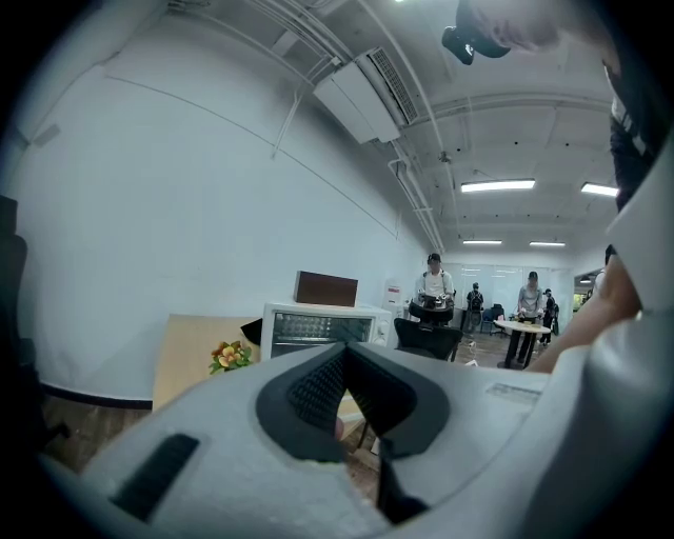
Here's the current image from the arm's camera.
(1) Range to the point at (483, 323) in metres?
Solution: 3.82 meters.
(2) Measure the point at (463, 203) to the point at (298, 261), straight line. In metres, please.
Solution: 4.59 meters.
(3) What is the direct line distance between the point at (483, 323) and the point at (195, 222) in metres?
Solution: 6.54 meters.
